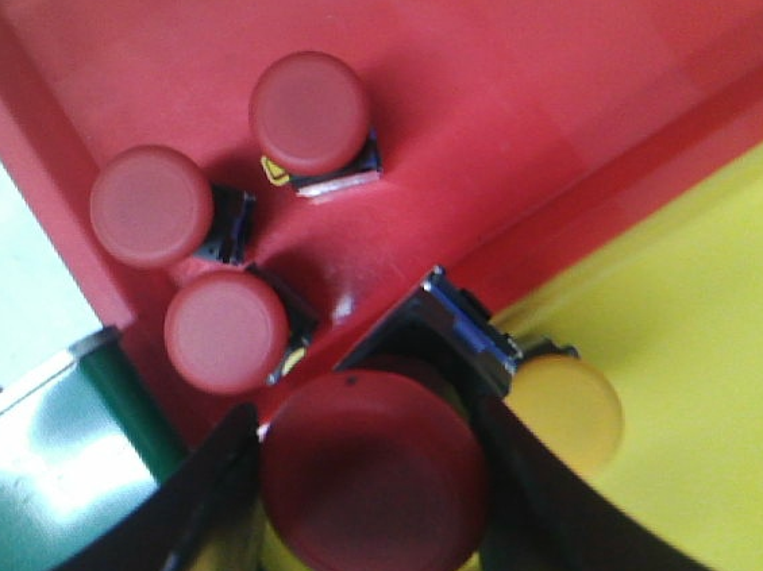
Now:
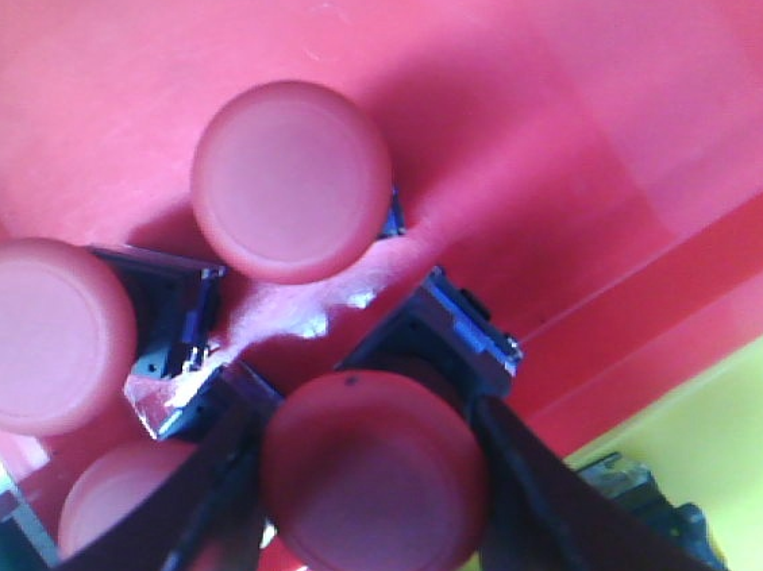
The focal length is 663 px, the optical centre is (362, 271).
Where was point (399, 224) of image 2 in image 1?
[379, 165]
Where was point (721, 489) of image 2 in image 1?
[609, 362]
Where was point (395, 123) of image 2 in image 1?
[378, 99]
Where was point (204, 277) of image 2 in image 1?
[245, 198]
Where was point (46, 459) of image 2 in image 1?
[133, 320]
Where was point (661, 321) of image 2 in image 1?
[556, 229]
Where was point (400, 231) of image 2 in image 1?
[379, 168]
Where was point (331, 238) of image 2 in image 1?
[334, 145]
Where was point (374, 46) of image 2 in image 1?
[364, 45]
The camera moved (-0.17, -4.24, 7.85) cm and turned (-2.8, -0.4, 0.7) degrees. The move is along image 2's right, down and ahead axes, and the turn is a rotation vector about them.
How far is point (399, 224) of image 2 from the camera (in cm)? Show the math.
In image 1: (379, 165)
Lens distortion: small
Without the rotation = (379, 165) rotated by (2.8, 0.4, -0.7) degrees = (382, 131)
Parallax in y = 131 − 224 = -93 px
Pixels from centre = 131 − 271 = -140 px
Depth = (focal length × move down − pixels from centre × move ahead) ÷ parallax = (663 × (-4.24) − (-140) × 7.85) ÷ (-93) = (-2811.12 − (-1099)) ÷ (-93) = -1712.12 ÷ (-93) = 18.4 cm
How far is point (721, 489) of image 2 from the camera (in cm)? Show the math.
In image 1: (609, 362)
Lens distortion: small
Without the rotation = (609, 362) rotated by (2.8, 0.4, -0.7) degrees = (614, 326)
Parallax in y = 326 − 489 = -163 px
Pixels from centre = 326 − 271 = 55 px
Depth = (focal length × move down − pixels from centre × move ahead) ÷ parallax = (663 × (-4.24) − 55 × 7.85) ÷ (-163) = (-2811.12 − 431.75) ÷ (-163) = -3242.87 ÷ (-163) = 19.9 cm
